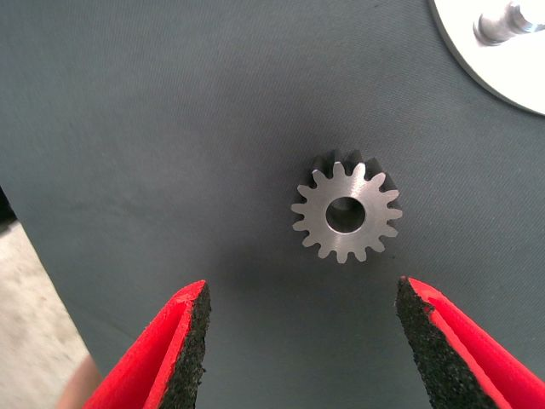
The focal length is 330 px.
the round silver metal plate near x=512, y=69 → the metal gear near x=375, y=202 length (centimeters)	6.5
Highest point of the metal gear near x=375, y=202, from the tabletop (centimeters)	2.4
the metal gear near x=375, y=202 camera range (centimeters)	12.1
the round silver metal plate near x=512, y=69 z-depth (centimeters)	11.2
